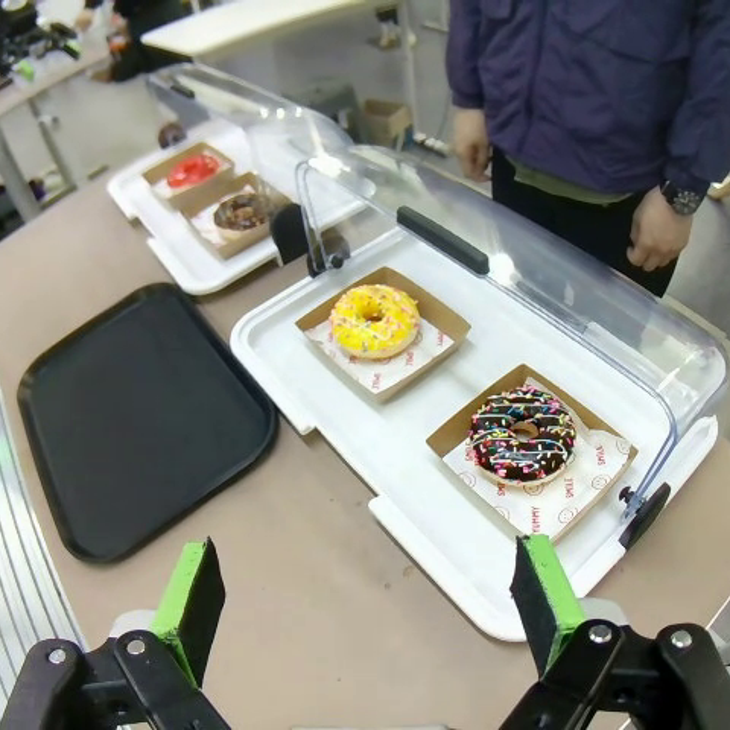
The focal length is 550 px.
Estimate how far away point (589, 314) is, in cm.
34.6
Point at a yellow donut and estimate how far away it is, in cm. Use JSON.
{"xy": [376, 318], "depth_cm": 57.4}
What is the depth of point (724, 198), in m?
1.946
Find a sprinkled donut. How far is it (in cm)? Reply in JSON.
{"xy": [520, 434], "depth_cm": 45.9}
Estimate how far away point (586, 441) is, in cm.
46.5
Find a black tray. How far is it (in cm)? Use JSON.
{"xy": [146, 417], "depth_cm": 56.4}
